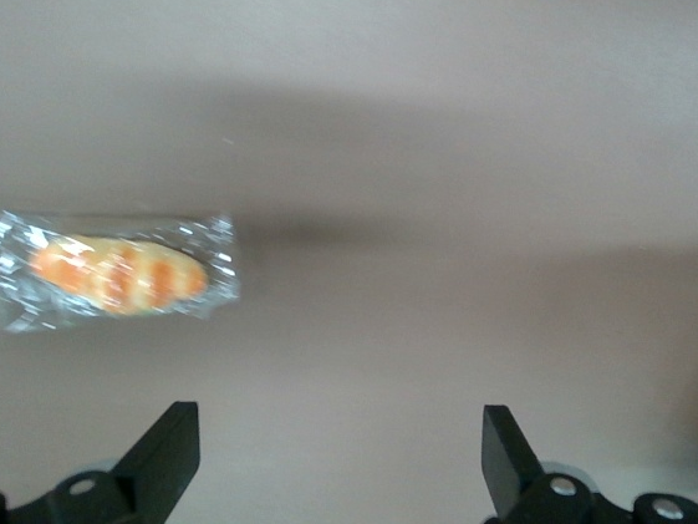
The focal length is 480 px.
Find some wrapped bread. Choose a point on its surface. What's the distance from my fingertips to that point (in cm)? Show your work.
Where the fingertips would meet: pixel (337, 386), depth ≈ 16.3 cm
Wrapped bread: pixel (102, 274), depth ≈ 40.4 cm
Forward = object depth - fingertip depth = 40.4 - 16.3 = 24.1 cm
Right of the fingertips ≈ -21.6 cm
Down from the fingertips ≈ -1.7 cm
Straight-line distance = sqrt(forward^2 + right^2 + down^2) = sqrt(24.1^2 + (-21.6)^2 + (-1.7)^2) = 32.4 cm
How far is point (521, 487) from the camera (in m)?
0.109
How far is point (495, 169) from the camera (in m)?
0.453
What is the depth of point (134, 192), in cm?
40.5
